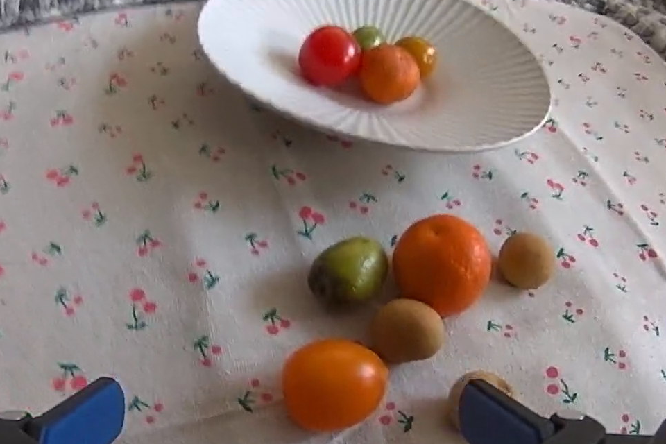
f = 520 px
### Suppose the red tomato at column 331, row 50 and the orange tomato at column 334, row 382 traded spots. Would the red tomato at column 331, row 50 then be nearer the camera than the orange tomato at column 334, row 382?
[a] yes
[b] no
a

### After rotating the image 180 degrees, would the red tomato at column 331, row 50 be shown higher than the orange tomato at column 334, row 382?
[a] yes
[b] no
b

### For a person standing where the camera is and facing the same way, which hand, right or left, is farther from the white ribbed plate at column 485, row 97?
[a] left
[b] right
a

